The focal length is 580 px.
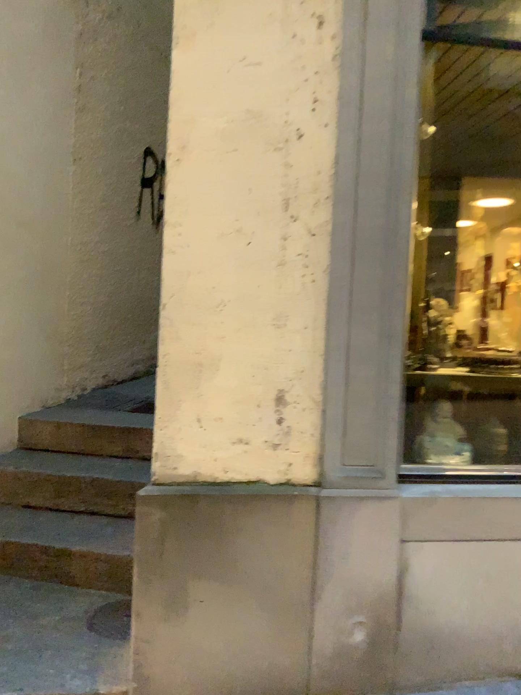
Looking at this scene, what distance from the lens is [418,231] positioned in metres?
1.79

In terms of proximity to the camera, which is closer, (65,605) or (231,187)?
(231,187)

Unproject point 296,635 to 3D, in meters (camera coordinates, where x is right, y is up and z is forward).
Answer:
(0.11, -0.90, 1.76)

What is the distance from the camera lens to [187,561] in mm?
1712

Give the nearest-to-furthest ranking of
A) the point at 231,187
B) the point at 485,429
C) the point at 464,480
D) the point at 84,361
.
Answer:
the point at 231,187 → the point at 464,480 → the point at 485,429 → the point at 84,361

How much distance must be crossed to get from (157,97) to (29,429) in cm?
269

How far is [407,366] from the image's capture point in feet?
5.83

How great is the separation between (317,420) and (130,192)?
9.34 feet

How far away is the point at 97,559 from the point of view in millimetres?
2387

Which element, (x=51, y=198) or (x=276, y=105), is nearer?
(x=276, y=105)

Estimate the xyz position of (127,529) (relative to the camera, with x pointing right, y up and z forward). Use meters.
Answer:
(-0.58, -0.84, 2.55)

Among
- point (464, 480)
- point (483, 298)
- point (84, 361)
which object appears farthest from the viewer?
point (84, 361)

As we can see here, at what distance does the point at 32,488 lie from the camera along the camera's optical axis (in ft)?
9.18

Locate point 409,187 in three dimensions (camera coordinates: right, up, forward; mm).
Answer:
(460, 467, 1766)

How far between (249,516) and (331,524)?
9.9 inches

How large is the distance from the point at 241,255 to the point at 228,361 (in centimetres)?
32

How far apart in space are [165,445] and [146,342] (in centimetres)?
286

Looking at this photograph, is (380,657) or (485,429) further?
(485,429)

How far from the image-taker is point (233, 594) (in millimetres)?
1734

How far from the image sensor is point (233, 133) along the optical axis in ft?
5.67

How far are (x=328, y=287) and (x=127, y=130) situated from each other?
2767 mm

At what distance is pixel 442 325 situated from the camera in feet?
7.18

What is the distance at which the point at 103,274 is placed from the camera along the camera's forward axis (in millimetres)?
3758
